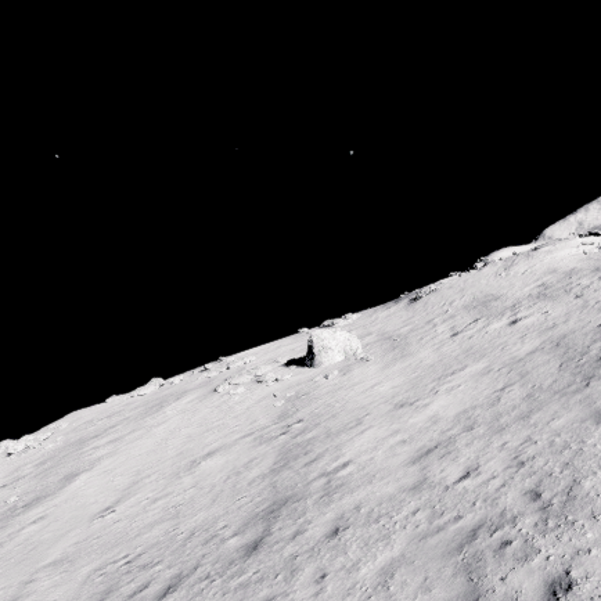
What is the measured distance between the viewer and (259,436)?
18.9m

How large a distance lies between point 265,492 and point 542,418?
7914mm

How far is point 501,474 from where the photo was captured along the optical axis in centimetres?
946

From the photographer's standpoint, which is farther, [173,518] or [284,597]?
[173,518]

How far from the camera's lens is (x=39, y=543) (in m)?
16.2

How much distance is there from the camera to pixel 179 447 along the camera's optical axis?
69.0 feet

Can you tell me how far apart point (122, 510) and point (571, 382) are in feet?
50.2

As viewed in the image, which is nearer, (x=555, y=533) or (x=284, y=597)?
(x=555, y=533)

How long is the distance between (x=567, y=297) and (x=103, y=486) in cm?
2359

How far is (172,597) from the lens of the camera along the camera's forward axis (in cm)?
1011

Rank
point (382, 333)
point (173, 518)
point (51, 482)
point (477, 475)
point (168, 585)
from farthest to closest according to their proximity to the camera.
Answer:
point (382, 333) > point (51, 482) > point (173, 518) > point (168, 585) > point (477, 475)

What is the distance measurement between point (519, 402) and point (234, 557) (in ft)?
27.7

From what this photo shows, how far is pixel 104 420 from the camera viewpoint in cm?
3095

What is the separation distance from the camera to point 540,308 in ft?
74.3

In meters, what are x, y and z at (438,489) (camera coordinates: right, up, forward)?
(2.93, -4.03, 9.98)

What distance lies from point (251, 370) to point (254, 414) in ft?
26.3

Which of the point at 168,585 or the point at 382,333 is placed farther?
the point at 382,333

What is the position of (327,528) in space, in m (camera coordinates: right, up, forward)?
(0.57, -5.03, 10.30)

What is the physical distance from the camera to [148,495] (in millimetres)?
16960

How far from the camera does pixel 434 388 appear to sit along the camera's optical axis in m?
17.0

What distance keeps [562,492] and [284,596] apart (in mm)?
5249

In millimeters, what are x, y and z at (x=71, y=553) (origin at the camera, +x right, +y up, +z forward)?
(-7372, -8061, 14612)

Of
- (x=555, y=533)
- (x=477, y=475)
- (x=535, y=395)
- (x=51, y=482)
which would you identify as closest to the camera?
(x=555, y=533)
